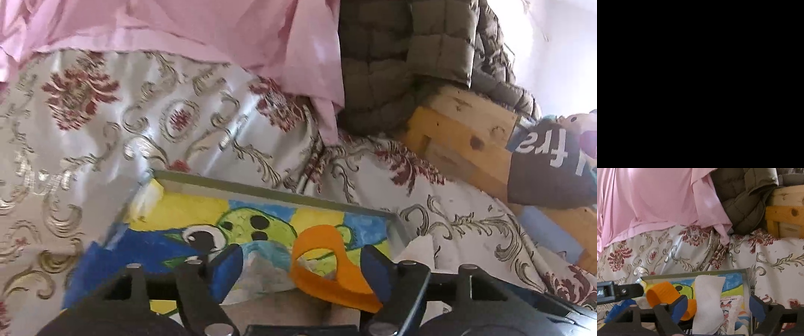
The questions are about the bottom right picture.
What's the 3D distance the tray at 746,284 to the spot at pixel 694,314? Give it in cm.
17.4
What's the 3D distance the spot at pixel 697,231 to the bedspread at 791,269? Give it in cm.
41.2
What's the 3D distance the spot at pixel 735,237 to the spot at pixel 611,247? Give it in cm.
62.5
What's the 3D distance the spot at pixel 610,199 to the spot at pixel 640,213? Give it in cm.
31.6
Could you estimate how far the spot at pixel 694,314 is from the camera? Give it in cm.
18.8
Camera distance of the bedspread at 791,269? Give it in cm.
23.1
